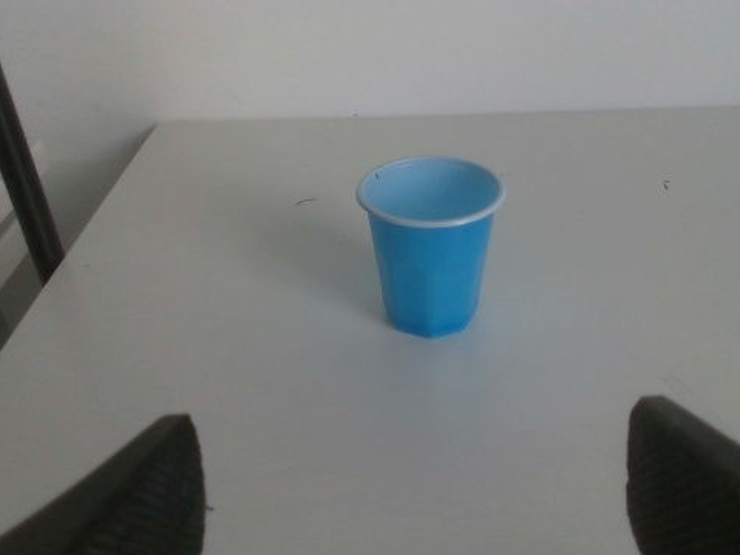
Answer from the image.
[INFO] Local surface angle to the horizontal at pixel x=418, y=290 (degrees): 78
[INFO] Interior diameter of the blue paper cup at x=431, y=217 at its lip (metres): 0.065
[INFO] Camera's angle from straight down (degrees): 56
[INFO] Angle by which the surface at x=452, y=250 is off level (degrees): 81
